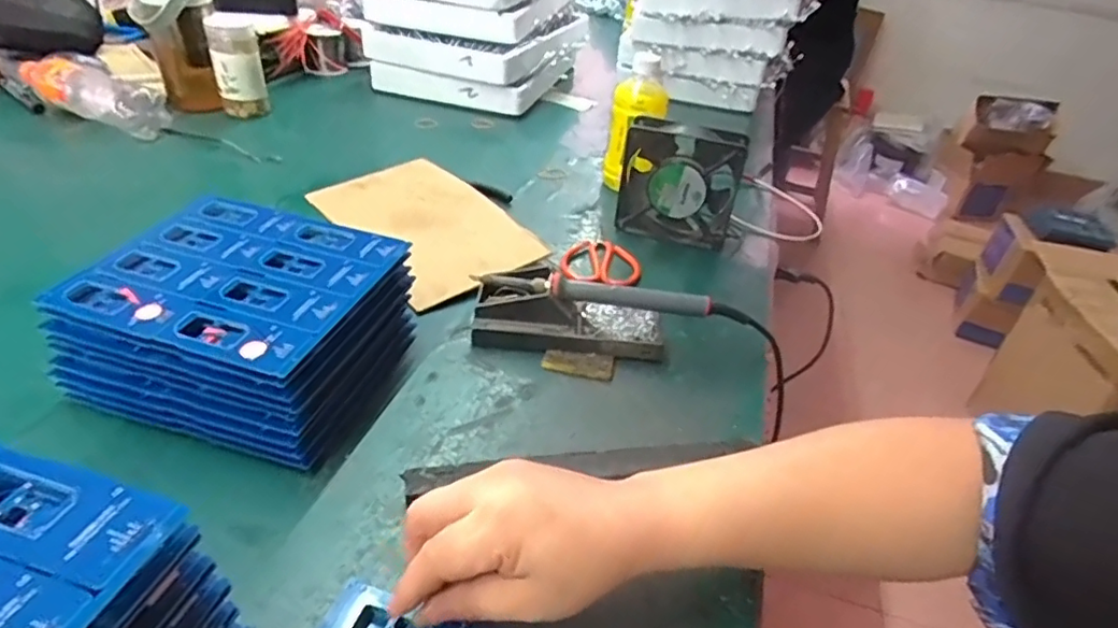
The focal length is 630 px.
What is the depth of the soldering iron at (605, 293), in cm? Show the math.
Edges: (472, 277), (711, 308)
Actual size across the view ~ 20.2 cm
Size in pixels = sqrt((711 - 472)**2 + (308 - 277)**2) = 241 px
Depth = focal length * actual size / size in pixels = 630 * 20.2 / 241 = 52.8 cm
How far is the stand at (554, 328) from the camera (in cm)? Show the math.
Edges: (475, 304), (660, 319)
Actual size across the view ~ 15.6 cm
Size in pixels = sqrt((660 - 475)**2 + (319 - 304)**2) = 186 px
Depth = focal length * actual size / size in pixels = 630 * 15.6 / 186 = 52.8 cm
